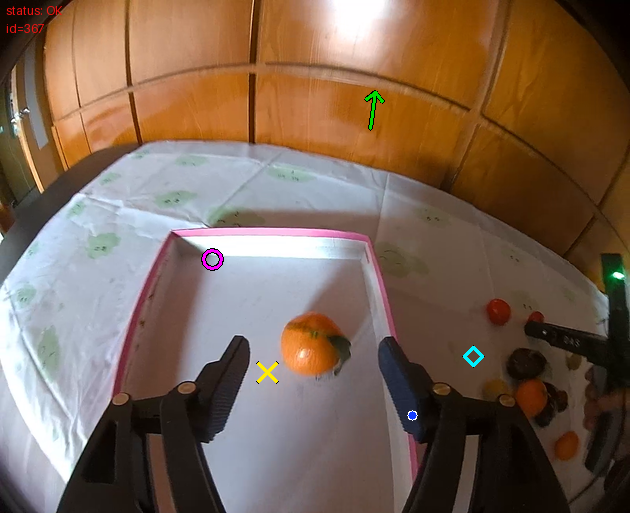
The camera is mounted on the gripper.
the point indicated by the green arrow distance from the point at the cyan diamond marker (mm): 380
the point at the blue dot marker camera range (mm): 67
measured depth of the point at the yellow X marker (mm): 156
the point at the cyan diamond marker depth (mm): 180
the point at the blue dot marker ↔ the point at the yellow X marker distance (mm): 112
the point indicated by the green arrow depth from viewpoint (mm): 290
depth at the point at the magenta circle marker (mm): 213
